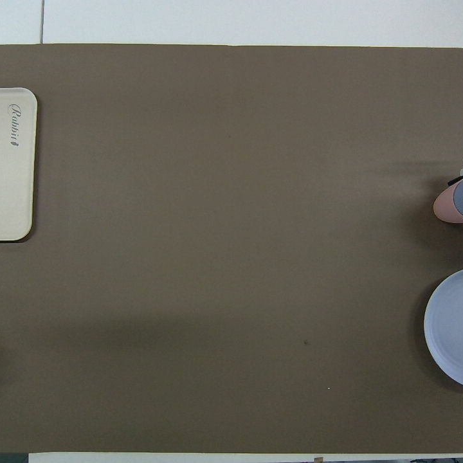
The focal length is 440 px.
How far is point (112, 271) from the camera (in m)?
0.852
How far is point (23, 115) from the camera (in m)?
0.880
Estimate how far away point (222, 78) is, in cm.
89.5
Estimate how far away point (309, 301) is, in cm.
84.4
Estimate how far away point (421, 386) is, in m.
0.823
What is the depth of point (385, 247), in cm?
85.2
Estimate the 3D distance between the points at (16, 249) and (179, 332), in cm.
35.3
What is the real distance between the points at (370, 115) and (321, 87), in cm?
11.4
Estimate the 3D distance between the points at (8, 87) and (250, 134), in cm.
49.7
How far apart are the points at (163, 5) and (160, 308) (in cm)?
62.0
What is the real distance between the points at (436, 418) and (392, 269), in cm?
28.4
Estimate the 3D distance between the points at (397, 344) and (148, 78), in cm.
71.6
